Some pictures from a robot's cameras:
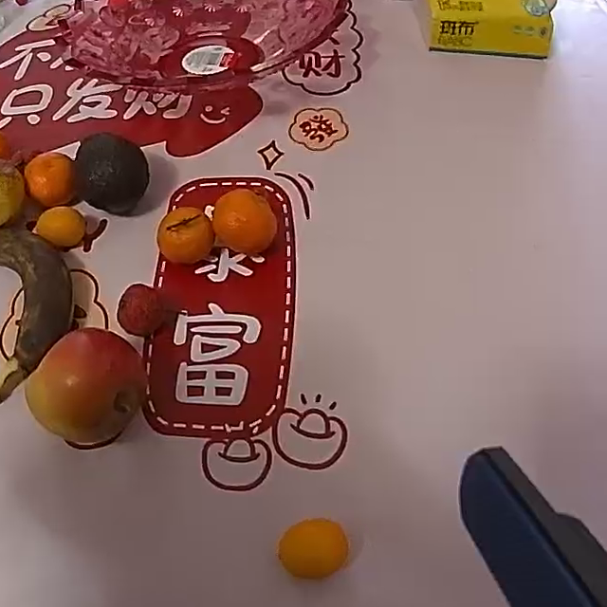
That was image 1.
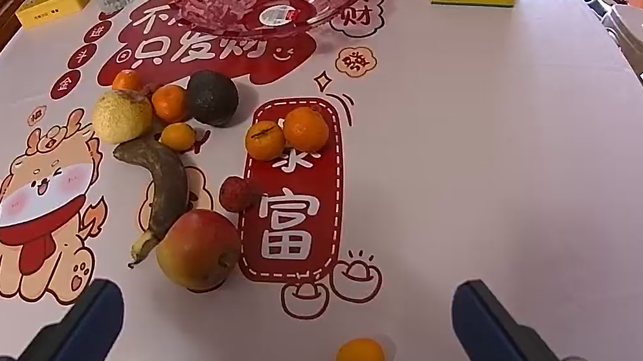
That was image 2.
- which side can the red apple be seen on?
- Left.
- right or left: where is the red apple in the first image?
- Left.
